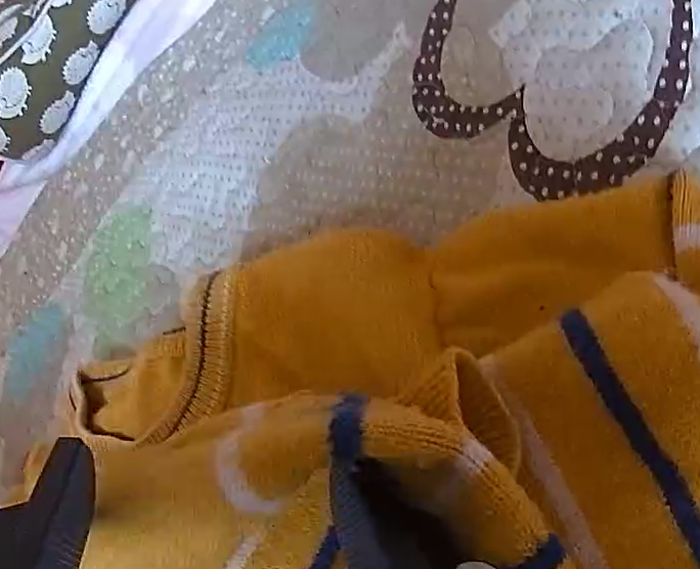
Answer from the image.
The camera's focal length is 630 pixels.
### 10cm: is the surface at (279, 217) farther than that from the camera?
yes

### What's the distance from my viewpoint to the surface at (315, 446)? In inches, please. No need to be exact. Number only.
4

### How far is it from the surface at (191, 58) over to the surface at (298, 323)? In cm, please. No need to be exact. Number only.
23

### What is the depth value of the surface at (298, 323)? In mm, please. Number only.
188

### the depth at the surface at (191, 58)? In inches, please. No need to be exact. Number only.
14

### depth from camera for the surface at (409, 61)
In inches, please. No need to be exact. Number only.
9

